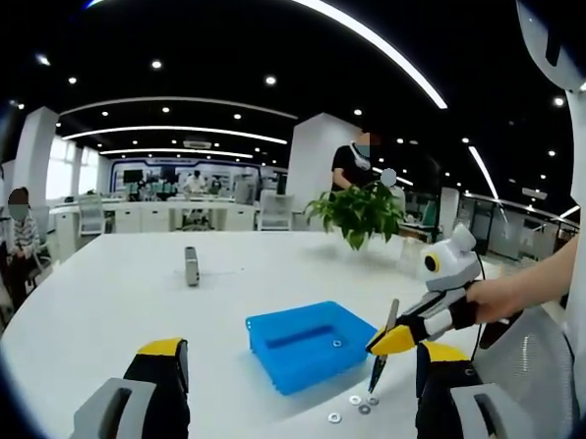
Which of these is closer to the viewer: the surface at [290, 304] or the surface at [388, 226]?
The surface at [290, 304]
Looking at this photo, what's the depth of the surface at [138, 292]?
Around 35.8 cm
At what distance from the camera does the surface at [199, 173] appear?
Around 495.8 cm
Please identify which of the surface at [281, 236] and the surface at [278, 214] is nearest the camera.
The surface at [281, 236]
